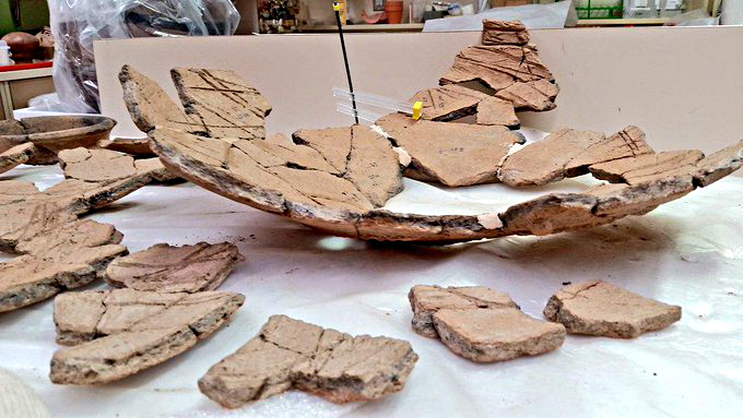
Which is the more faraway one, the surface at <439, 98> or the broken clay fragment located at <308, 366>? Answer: surface at <439, 98>
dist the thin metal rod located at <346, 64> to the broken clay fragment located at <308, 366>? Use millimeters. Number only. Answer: 525
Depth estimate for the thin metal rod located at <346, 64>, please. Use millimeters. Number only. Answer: 1120
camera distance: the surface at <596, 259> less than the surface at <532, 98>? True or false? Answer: true
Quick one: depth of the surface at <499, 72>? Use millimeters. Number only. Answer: 1077
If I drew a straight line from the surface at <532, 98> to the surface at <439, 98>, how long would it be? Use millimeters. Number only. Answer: 99
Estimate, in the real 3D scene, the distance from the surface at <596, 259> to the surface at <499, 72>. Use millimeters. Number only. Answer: 336
